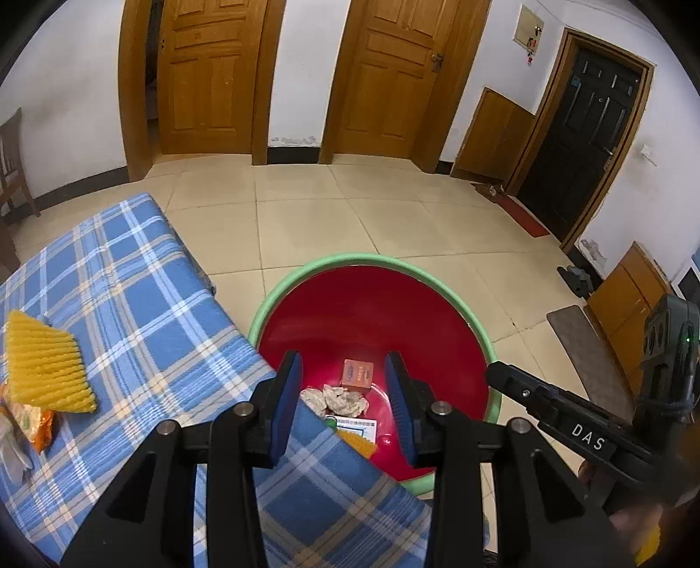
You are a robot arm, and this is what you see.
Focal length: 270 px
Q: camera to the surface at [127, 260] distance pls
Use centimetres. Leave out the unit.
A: 21.2
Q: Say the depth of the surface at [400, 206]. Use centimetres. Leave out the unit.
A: 152.0
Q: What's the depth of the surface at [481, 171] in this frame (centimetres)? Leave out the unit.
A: 211.4
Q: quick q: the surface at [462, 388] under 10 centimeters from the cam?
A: No.
